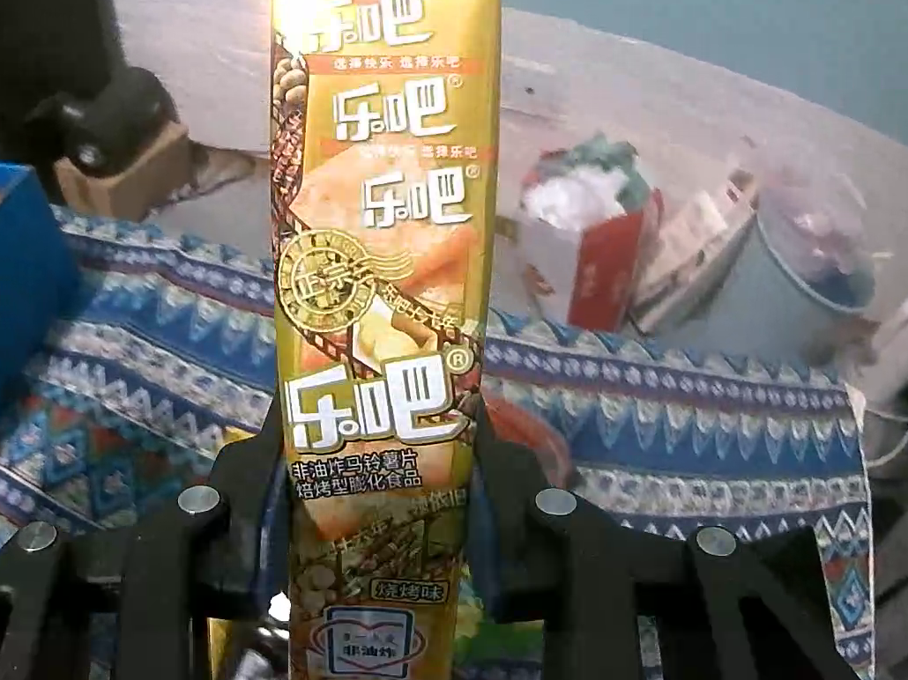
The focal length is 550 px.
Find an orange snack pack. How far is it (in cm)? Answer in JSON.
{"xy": [383, 109], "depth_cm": 8.5}
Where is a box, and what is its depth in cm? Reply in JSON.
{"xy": [6, 221], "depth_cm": 30.1}
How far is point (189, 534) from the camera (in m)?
0.070
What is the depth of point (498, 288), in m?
0.907
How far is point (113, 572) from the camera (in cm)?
6.5
